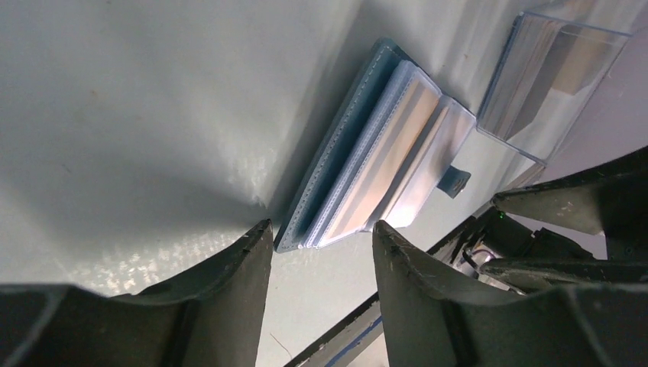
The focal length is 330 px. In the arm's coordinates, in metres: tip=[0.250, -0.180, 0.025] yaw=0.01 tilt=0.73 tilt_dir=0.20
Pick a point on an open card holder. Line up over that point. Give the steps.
Open card holder: pixel (375, 164)
Where the gripper would land: (305, 210)
Error right in the picture: about 0.042 m
Error up in the picture: about 0.010 m
Picture right, in the arm's axes = (cos(yaw), sin(yaw)) = (cos(0.01), sin(0.01)) = (1.000, 0.010)
Picture up, in the arm's axes = (-sin(yaw), cos(yaw)) = (-0.010, 1.000)
Move = error right * picture right + error up * picture up = 0.042 * (1.000, 0.010) + 0.010 * (-0.010, 1.000) = (0.042, 0.010) m
Target = tip + move = (0.250, -0.180) + (0.042, 0.010) = (0.292, -0.170) m
Length of the move = sqrt(0.042^2 + 0.010^2) = 0.043 m
Lined up before moving (within 0.02 m)? 0.043 >= 0.02, so no
